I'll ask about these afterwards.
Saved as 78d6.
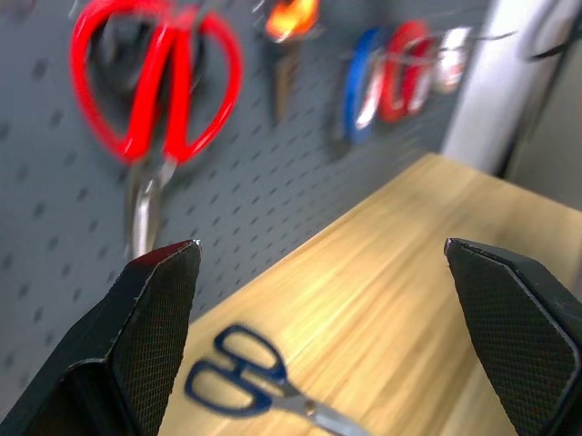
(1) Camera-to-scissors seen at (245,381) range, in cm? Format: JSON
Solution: {"answer_cm": 31.6}
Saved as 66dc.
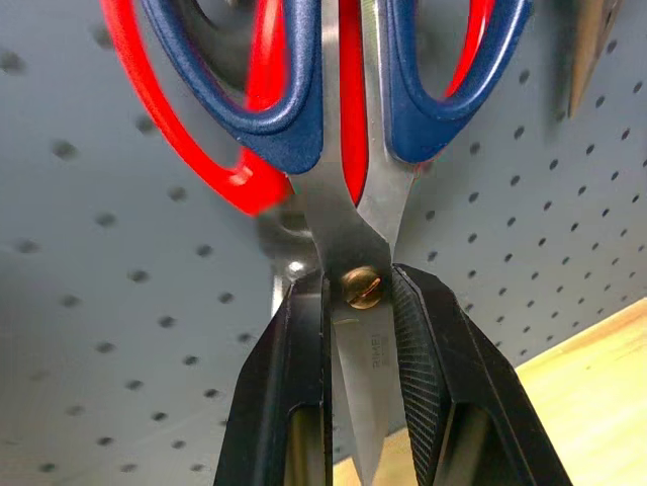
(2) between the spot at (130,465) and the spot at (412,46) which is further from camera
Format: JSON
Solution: {"answer": "spot at (130,465)"}
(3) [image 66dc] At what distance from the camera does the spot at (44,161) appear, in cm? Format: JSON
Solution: {"answer_cm": 11.7}
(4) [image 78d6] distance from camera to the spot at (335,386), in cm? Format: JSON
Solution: {"answer_cm": 32.1}
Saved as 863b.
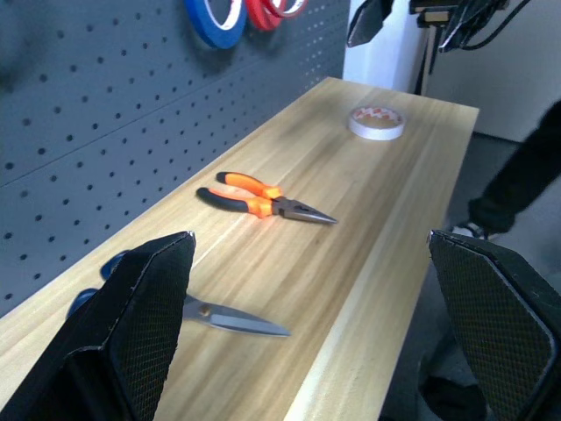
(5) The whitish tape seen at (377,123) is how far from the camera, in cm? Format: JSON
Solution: {"answer_cm": 51.6}
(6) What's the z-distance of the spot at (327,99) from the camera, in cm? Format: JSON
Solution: {"answer_cm": 61.1}
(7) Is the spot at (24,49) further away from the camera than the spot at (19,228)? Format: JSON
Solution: {"answer": false}
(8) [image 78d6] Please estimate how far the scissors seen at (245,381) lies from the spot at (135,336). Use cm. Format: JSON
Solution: {"answer_cm": 28.1}
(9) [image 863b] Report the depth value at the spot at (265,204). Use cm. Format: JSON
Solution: {"answer_cm": 36.7}
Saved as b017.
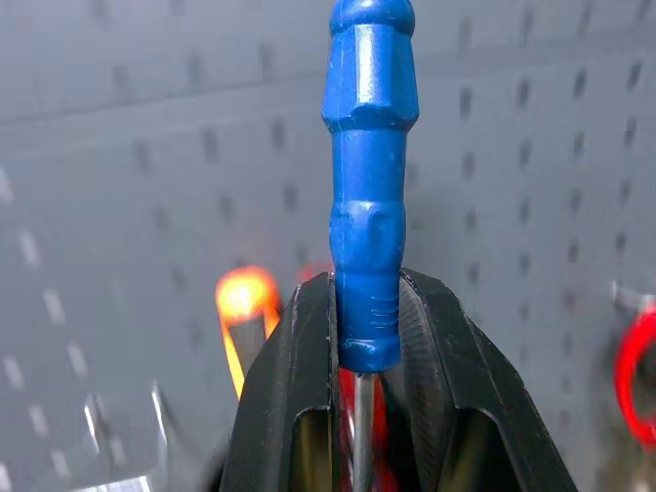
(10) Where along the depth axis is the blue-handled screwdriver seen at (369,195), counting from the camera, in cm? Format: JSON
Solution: {"answer_cm": 8.9}
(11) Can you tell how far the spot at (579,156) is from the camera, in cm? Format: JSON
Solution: {"answer_cm": 19.6}
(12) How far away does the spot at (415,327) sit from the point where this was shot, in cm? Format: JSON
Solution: {"answer_cm": 8.1}
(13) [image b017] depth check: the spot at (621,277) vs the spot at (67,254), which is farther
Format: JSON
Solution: {"answer": "spot at (621,277)"}
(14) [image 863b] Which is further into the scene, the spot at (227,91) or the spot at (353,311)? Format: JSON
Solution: {"answer": "spot at (227,91)"}
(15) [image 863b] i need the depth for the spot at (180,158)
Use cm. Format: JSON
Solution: {"answer_cm": 39.9}
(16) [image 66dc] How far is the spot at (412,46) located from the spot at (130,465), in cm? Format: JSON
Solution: {"answer_cm": 22.1}
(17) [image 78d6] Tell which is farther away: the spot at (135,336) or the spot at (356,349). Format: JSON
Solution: {"answer": "spot at (356,349)"}
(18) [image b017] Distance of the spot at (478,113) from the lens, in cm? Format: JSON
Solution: {"answer_cm": 18.3}
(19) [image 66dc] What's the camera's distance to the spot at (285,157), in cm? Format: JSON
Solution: {"answer_cm": 7.8}
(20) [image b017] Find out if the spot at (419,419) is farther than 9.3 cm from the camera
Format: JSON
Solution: {"answer": false}
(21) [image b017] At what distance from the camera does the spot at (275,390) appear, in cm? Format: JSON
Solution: {"answer_cm": 6.3}
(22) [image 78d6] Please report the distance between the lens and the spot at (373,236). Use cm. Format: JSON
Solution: {"answer_cm": 48.6}
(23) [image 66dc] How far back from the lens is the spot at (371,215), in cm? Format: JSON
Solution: {"answer_cm": 9.1}
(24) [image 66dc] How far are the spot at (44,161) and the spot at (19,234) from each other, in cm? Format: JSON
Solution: {"answer_cm": 2.6}
